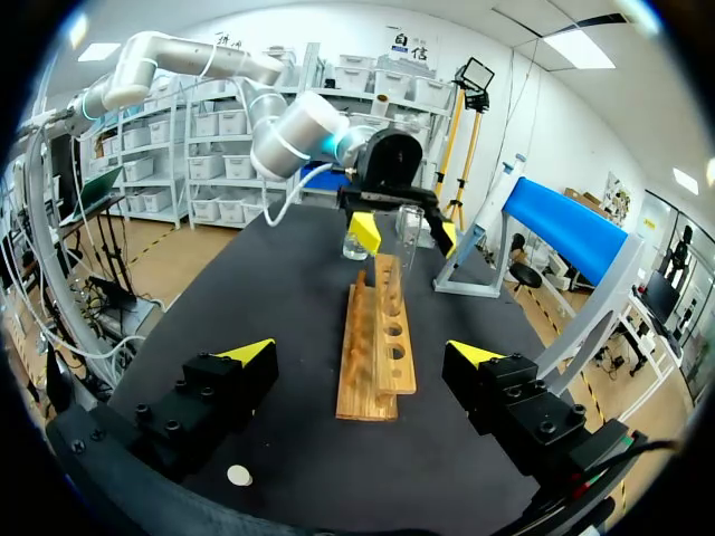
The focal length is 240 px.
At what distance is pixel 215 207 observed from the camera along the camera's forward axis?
1916 mm

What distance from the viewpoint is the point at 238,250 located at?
0.485 m

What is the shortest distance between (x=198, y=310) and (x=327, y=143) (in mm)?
355

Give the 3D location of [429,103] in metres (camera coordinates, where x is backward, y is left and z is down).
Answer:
(-1.507, -0.533, -1.258)

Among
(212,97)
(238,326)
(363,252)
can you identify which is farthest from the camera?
(212,97)

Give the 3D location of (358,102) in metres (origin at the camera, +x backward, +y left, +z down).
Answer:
(-1.805, 0.039, -1.465)

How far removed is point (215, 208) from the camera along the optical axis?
1.923 metres

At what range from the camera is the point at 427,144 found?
1920 millimetres

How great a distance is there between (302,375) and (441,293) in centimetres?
31.9

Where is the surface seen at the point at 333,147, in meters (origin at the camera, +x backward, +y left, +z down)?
(-0.373, 0.050, -0.198)

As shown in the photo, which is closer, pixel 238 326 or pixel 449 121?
pixel 238 326

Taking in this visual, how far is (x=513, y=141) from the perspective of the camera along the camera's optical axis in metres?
2.001

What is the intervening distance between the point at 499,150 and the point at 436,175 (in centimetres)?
111.5

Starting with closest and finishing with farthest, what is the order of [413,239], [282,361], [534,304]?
[413,239] < [282,361] < [534,304]

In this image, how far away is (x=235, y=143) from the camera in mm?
2067

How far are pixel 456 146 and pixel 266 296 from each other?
2360 mm

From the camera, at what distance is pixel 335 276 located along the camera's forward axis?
461 mm

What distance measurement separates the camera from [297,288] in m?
0.410

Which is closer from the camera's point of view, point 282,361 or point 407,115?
point 282,361

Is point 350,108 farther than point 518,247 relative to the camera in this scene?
Yes

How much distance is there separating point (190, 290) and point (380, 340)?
1.156 ft

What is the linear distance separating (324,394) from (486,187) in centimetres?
269.0

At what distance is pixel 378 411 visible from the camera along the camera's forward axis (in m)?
0.222
